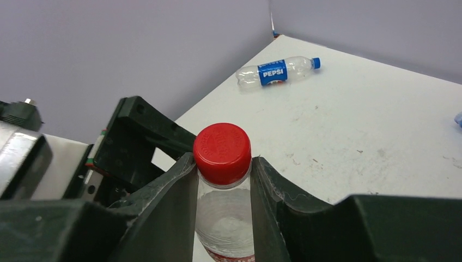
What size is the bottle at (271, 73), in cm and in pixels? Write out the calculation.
True size ~ 23.0 cm
Opposite edges: (238, 80), (319, 63)
Apparent size = sqrt((319 - 238)**2 + (80 - 63)**2) = 83 px
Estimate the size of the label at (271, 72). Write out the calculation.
True size ~ 7.3 cm
Opposite edges: (259, 75), (286, 69)
Apparent size = sqrt((286 - 259)**2 + (75 - 69)**2) = 28 px
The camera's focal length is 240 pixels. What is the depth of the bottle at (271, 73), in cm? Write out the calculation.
Depth = focal length * true size / apparent size = 240 * 23.0 / 83 = 66.5 cm
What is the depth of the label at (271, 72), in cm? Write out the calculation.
Depth = focal length * true size / apparent size = 240 * 7.3 / 28 = 62.6 cm
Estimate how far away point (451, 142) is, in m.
0.450
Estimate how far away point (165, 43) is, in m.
0.621
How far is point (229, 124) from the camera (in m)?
0.134
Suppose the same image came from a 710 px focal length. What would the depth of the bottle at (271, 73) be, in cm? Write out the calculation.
Depth = focal length * true size / apparent size = 710 * 23.0 / 83 = 196.7 cm
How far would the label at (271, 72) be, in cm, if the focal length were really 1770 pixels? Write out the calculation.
Depth = focal length * true size / apparent size = 1770 * 7.3 / 28 = 461.5 cm
